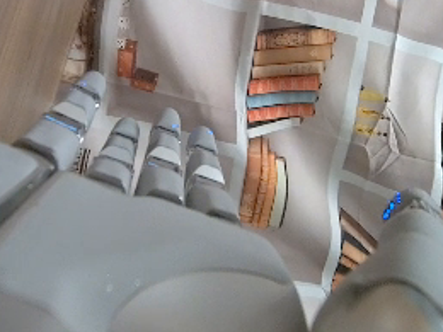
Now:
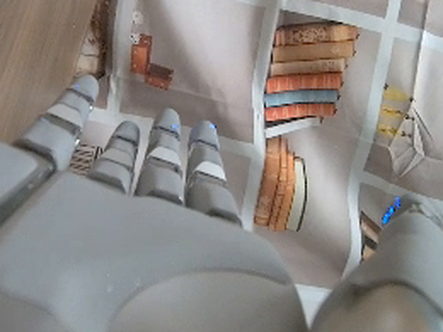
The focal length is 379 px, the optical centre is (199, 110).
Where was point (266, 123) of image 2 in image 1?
[249, 124]
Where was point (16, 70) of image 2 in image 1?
[4, 76]
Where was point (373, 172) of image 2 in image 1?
[352, 170]
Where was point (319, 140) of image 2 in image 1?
[299, 140]
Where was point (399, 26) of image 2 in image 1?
[374, 30]
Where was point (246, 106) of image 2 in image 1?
[229, 108]
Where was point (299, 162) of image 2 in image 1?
[280, 161]
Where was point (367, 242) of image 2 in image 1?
[346, 238]
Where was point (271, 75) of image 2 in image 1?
[253, 78]
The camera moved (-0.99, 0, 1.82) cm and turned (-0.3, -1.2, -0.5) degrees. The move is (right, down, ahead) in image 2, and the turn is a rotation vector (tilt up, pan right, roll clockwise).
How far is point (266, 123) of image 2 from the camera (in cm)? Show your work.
Match in image 1: (249, 124)
Lens distortion: small
With the camera's turn undone = (249, 124) rotated by (0.3, 1.2, 0.5) degrees = (257, 123)
Parallax in x = 257 - 266 = -9 px, too small to triangulate
Depth ≈ 51.3 cm
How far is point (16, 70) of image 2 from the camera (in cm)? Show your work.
Match in image 1: (4, 76)
Lens distortion: small
With the camera's turn undone = (4, 76) rotated by (0.3, 1.2, 0.5) degrees = (14, 73)
Parallax in y = 73 - 70 = 3 px, too small to triangulate
Depth ≈ 29.5 cm
